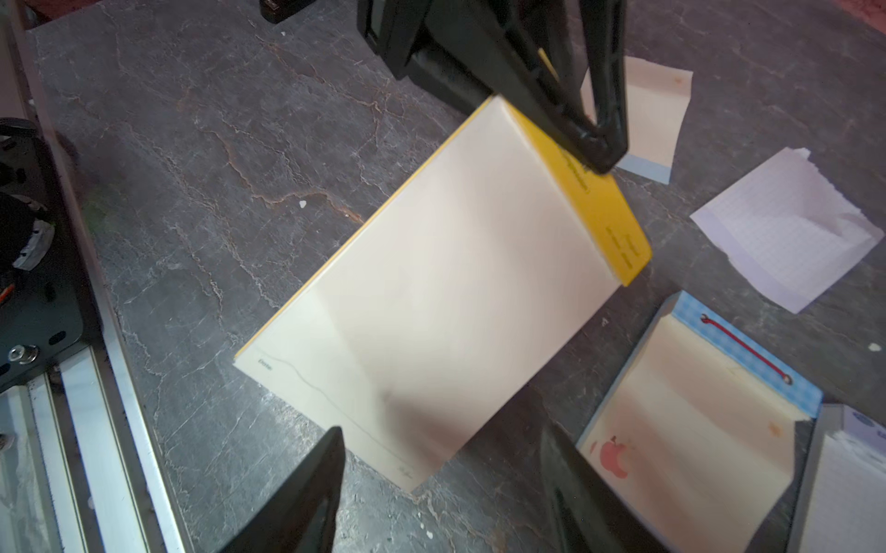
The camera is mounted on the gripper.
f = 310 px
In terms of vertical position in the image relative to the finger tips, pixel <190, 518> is further down.
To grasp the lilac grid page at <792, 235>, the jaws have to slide right.
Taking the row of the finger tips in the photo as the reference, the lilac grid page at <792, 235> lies above it.
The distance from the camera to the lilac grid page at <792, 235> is 9.1 in.
